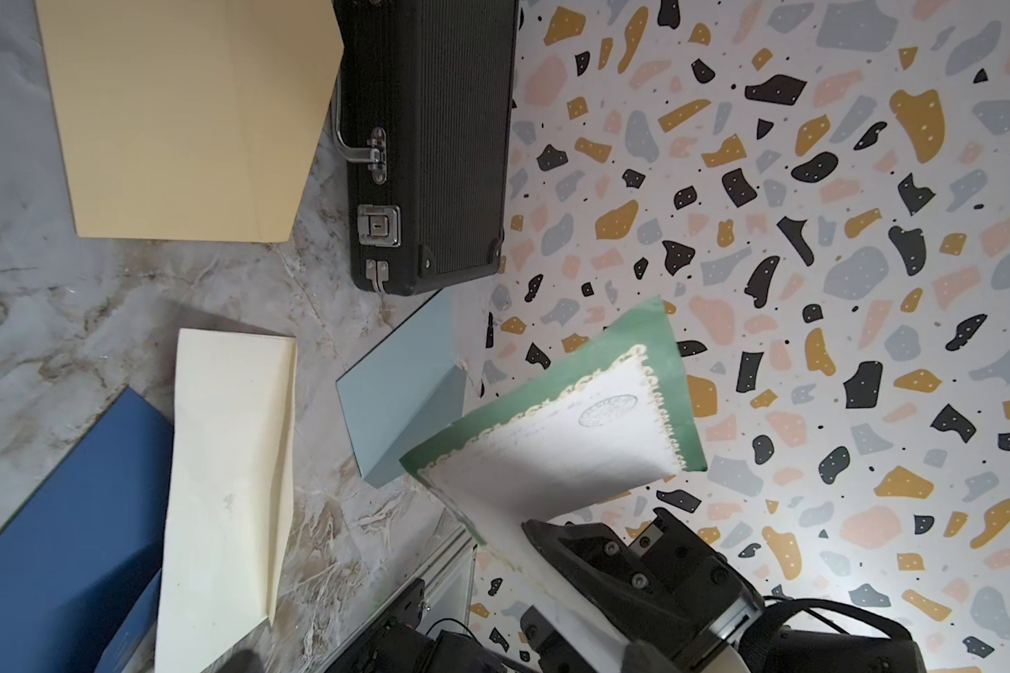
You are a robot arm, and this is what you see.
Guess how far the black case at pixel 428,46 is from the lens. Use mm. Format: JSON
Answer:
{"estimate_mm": 328}
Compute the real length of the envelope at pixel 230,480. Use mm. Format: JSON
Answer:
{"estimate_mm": 220}
